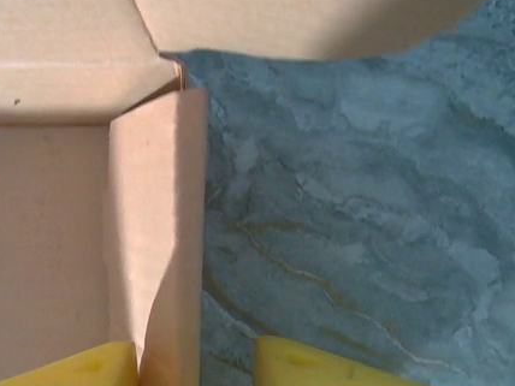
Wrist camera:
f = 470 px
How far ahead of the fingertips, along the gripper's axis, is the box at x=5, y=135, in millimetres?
about 55 mm

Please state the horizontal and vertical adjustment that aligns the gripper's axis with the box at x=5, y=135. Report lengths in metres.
left: 0.053 m / up: 0.029 m

